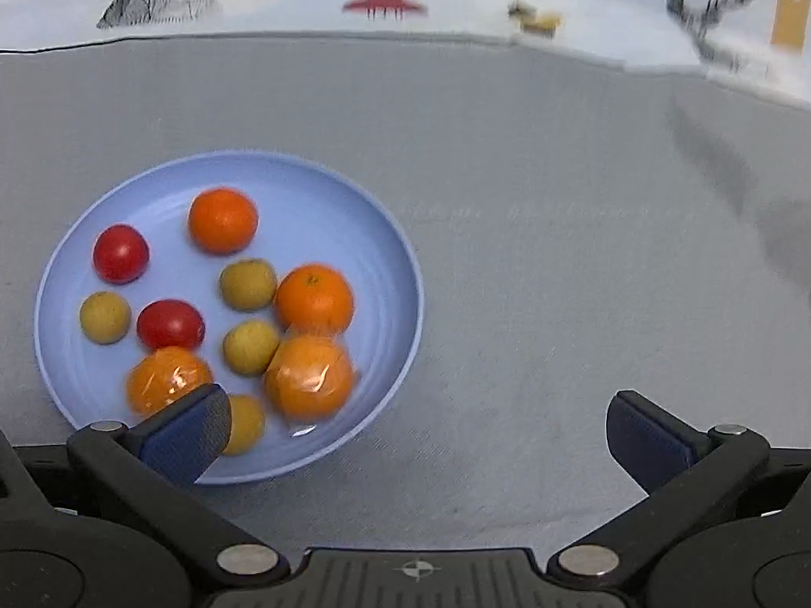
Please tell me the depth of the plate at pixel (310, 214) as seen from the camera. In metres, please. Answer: 0.326m.
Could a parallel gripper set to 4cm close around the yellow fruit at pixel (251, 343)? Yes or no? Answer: Yes.
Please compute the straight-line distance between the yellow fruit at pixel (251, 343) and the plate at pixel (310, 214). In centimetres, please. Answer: 9.7cm.
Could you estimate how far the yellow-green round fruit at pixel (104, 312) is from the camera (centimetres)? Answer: 25.3cm.
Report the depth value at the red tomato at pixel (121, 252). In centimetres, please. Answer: 27.3cm.
